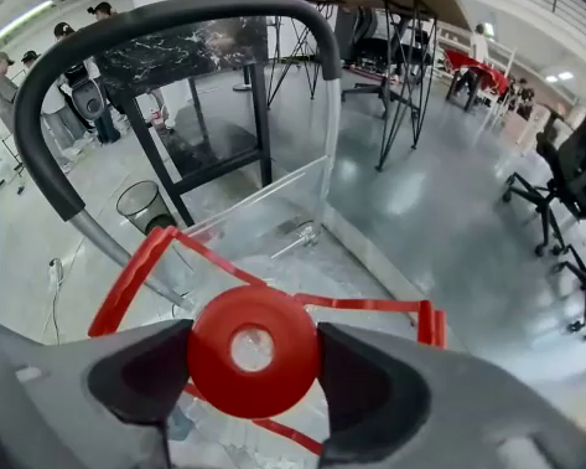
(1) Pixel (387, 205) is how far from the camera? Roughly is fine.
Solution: ~69 cm
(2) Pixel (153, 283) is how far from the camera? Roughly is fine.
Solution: ~29 cm
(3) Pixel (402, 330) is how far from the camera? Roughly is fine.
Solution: ~55 cm
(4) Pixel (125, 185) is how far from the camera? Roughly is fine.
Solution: ~108 cm
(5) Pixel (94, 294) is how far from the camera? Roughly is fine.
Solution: ~63 cm
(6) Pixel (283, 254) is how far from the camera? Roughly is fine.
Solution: ~66 cm
